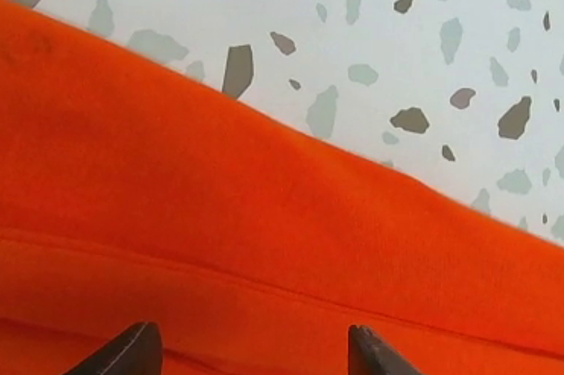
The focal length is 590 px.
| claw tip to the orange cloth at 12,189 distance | 94 mm |
